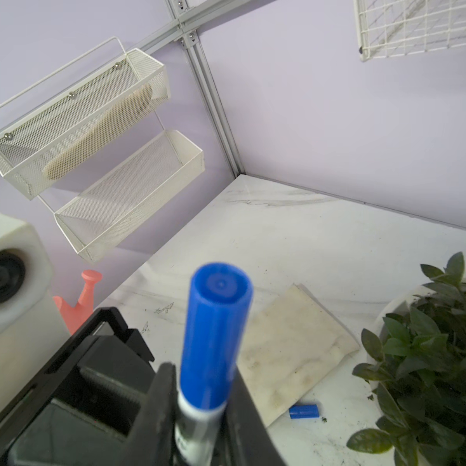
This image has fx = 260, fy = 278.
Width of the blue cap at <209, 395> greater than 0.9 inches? No
